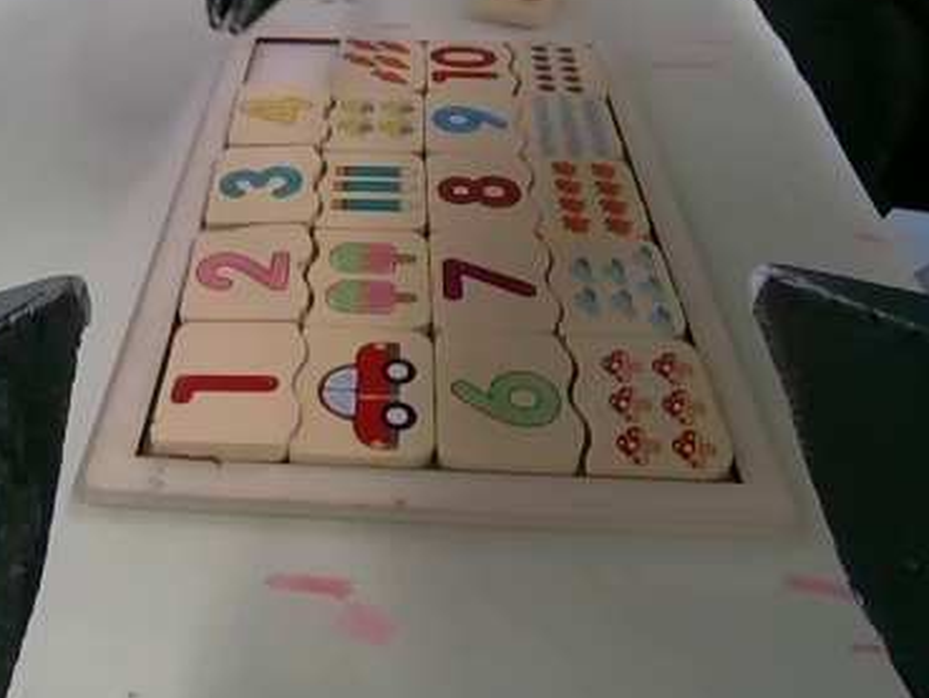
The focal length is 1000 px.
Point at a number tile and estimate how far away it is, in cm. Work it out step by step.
Pixel: (366, 396)
Edges: (298, 394), (431, 399)
Size in the image = √((431 − 298)² + (399 − 394)²) = 133 px
True size ≈ 2.7 cm
Depth = focal length × true size ÷ size in the image = 1000 × 2.7 ÷ 133 = 20.3 cm
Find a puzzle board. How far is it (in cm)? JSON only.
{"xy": [426, 303], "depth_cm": 22.2}
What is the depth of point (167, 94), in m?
0.308
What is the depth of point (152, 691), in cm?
15.2
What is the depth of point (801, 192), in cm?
26.8
